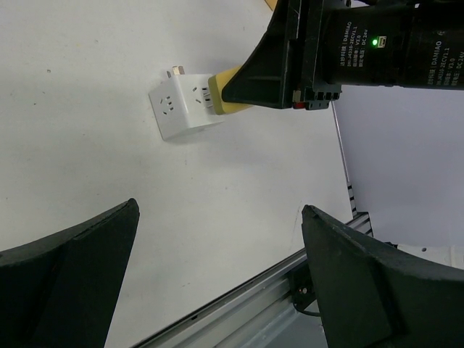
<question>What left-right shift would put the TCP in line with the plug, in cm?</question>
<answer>left: 4.9</answer>
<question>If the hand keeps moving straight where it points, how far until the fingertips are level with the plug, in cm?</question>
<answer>17.0</answer>
